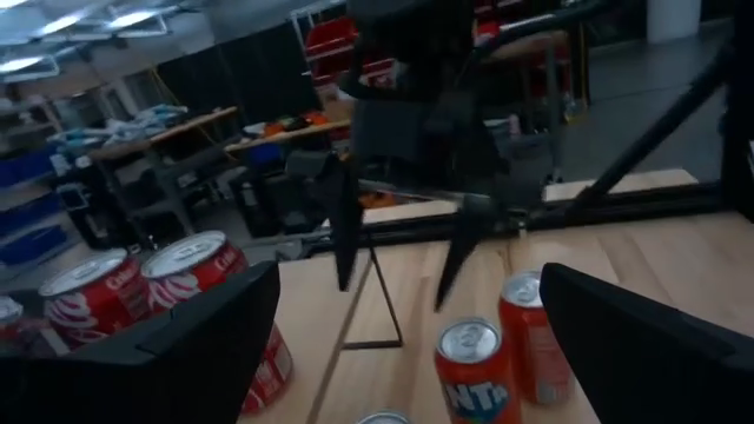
Aligning with the red Coca-Cola can at <92, 295>. Lateral correction? Vertical correction? Give it in cm.
Answer:
left: 19.9; down: 7.9
The red cola can at <192, 265> sideways from the fingers: how far? Give it in cm.
Answer:
left: 12.6
Project the fingertip-to-red cola can at <192, 265> vector onto the approach axis: how long is it? Give it in cm. Digits only.
Answer:
11.2
How far ahead, along the approach direction, is the red Coca-Cola can at <92, 295> from the gripper fingers? Give it in cm. Digits only.
Answer:
11.8
